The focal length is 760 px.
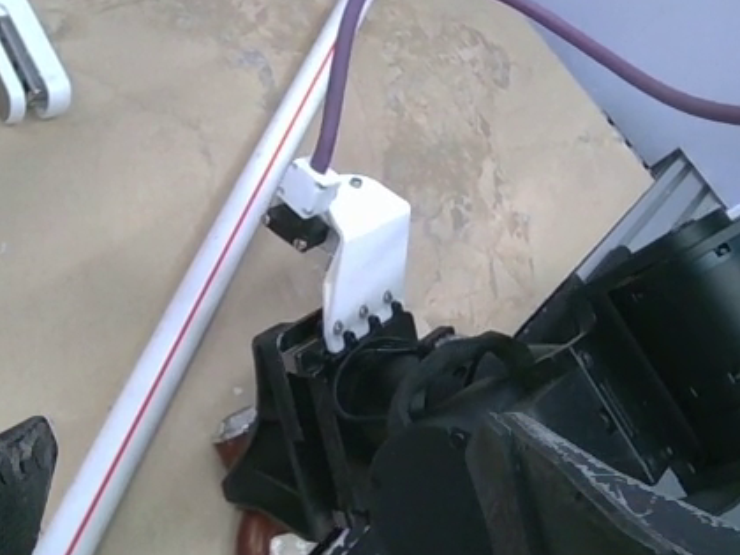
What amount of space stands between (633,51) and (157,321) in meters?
0.600

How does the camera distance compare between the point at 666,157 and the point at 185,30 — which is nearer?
the point at 185,30

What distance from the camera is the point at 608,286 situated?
258mm

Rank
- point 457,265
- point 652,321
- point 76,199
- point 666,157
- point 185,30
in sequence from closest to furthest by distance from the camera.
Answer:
point 652,321 < point 76,199 < point 185,30 < point 457,265 < point 666,157

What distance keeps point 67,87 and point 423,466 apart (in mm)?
333

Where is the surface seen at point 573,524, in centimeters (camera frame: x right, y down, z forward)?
(2.9, 3.5, 10.9)

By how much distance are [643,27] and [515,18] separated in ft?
0.429

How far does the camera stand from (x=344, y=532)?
1.433ft

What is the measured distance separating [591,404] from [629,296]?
0.123ft

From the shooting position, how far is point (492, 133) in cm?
67.9

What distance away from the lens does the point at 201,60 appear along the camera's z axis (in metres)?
0.536

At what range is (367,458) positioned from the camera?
31.9 cm

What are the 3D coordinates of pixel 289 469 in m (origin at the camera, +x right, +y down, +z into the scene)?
(-0.038, 0.091, 0.354)

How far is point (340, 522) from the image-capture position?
339 millimetres

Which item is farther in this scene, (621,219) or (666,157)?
(666,157)

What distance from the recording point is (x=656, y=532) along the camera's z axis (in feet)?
0.295

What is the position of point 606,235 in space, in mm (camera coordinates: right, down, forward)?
(214, -38, 707)

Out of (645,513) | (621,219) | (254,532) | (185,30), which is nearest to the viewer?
(645,513)

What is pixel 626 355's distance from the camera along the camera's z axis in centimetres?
25.2

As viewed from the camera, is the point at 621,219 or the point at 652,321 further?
the point at 621,219

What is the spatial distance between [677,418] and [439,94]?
46.3 cm

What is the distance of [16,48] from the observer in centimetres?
43.4

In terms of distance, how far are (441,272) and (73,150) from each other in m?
0.273
